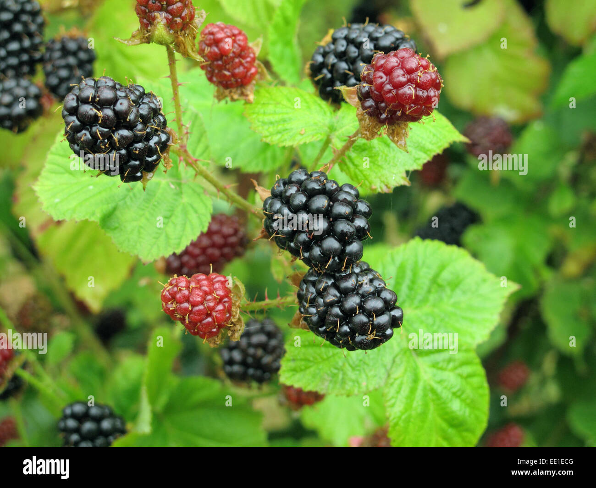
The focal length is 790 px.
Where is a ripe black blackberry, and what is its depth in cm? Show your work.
Location: (317, 219)
Edges: (271, 190), (361, 248)
Size in the image = sqrt((361 - 271)^2 + (248 - 190)^2) = 107 px
True size: about 1.9 cm
Depth = focal length * true size / size in the image = 790 * 1.9 / 107 = 14.0 cm
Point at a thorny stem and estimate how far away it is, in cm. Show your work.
Location: (190, 156)
Edges: (166, 47), (258, 217)
Size in the image = sqrt((258 - 166)^2 + (217 - 47)^2) = 193 px
True size: about 3.7 cm
Depth = focal length * true size / size in the image = 790 * 3.7 / 193 = 15.1 cm
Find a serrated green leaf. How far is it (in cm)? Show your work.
Location: (126, 204)
Edges: (38, 180), (206, 226)
Size in the image = sqrt((206 - 38)^2 + (226 - 180)^2) = 174 px
True size: about 3.5 cm
Depth = focal length * true size / size in the image = 790 * 3.5 / 174 = 15.9 cm
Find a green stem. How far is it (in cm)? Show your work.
Location: (269, 303)
Edges: (241, 308), (295, 299)
Size in the image = sqrt((295 - 241)^2 + (308 - 299)^2) = 55 px
True size: about 1.1 cm
Depth = focal length * true size / size in the image = 790 * 1.1 / 55 = 15.8 cm
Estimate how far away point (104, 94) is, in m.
0.132
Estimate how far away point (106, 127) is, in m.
0.132
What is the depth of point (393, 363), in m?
0.166
